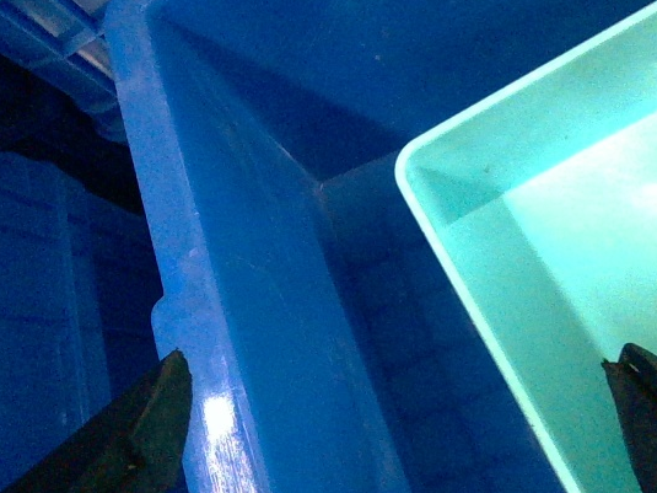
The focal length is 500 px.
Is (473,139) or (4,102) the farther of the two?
(4,102)

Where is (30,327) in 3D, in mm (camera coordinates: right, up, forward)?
(-202, -55, 349)

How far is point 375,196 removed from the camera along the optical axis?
0.308m

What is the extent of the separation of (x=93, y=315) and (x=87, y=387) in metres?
0.059

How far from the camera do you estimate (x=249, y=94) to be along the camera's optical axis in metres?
0.228

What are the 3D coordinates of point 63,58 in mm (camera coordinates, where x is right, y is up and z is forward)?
(-167, 119, 328)

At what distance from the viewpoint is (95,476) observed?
0.068 meters

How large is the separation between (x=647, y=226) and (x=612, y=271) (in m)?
0.030

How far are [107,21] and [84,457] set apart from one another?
0.528 feet

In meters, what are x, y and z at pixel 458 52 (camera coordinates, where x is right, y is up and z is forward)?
(0.064, 0.095, 0.242)

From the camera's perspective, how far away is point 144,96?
169mm

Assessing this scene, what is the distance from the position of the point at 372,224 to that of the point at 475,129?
4.52 inches

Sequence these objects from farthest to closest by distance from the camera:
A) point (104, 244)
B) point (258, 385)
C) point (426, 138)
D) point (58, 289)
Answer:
1. point (104, 244)
2. point (58, 289)
3. point (426, 138)
4. point (258, 385)

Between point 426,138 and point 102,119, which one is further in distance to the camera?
point 102,119

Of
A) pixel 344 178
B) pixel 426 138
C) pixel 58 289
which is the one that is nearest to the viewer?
pixel 426 138

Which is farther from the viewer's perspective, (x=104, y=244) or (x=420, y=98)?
(x=104, y=244)

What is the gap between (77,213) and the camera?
0.434 metres

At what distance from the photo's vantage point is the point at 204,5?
18.4cm

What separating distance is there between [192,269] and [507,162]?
0.544 feet

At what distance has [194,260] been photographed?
0.487 ft

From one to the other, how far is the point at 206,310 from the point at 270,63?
0.122 metres

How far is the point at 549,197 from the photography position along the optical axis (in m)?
0.271

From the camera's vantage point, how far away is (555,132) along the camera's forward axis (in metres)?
0.232
